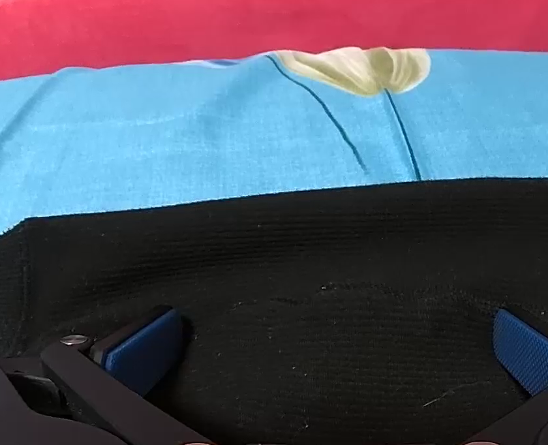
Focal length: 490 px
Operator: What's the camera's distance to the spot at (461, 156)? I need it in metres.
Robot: 0.227 meters
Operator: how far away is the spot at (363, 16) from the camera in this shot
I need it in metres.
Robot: 0.696 meters
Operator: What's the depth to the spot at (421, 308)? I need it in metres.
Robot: 0.134 meters
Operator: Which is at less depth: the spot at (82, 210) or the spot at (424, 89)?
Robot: The spot at (82, 210)
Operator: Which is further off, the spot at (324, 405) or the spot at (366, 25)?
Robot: The spot at (366, 25)
